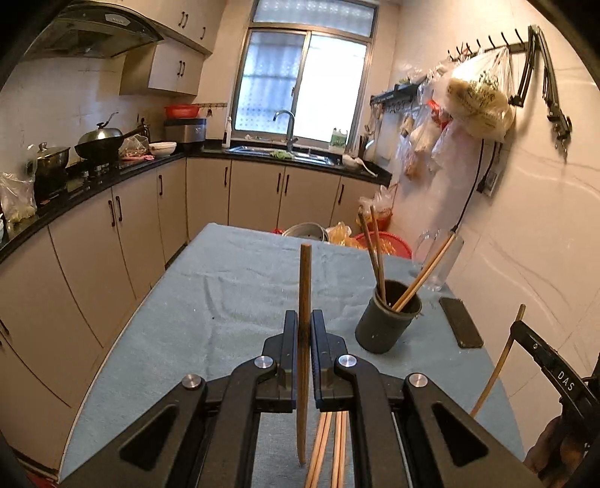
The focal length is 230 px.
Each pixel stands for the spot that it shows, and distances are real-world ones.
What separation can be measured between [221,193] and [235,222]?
0.793ft

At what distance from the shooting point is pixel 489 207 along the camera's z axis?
1.743 ft

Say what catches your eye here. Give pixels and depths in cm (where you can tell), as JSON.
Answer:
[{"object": "black phone", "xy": [460, 322], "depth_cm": 42.6}, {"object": "black utensil holder", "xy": [386, 323], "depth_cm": 31.0}, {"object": "wooden chopstick", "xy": [305, 285]}]

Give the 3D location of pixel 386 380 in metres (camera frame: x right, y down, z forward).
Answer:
(0.030, 0.042, 0.067)

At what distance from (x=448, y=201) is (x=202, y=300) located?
913 millimetres

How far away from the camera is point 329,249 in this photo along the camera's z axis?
0.61m

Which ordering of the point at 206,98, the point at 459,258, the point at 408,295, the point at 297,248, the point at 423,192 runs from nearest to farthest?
the point at 408,295
the point at 297,248
the point at 459,258
the point at 423,192
the point at 206,98

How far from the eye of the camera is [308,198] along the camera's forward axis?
1.52 m

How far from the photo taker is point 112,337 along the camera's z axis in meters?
0.86

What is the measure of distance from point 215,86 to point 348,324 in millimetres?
2184

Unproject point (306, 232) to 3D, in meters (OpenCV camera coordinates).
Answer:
(0.031, -0.111, 1.011)

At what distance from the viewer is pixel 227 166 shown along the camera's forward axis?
1.43 m

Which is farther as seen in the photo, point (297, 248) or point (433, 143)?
point (433, 143)

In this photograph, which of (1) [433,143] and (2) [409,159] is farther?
(2) [409,159]

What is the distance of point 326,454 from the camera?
198 millimetres

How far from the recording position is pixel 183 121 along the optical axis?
1.21m

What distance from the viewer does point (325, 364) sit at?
0.247 feet

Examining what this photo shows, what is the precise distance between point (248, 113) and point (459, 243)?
2.07 meters
